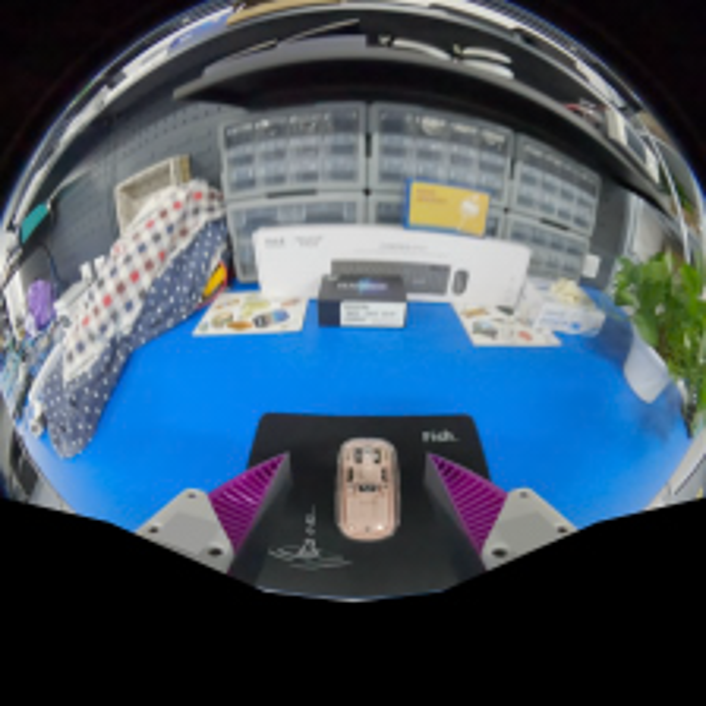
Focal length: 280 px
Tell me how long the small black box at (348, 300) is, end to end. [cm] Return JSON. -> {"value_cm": 13.2}
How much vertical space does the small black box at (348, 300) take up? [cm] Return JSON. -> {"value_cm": 5.7}
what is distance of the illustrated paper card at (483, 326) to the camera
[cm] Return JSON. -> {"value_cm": 47.4}
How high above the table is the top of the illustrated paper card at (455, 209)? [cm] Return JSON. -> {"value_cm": 22.6}
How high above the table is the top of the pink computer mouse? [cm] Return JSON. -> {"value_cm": 2.4}
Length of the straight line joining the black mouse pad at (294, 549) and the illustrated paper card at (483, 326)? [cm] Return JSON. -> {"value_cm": 46.5}
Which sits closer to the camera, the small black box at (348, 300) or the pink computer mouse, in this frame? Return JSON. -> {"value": "pink computer mouse"}
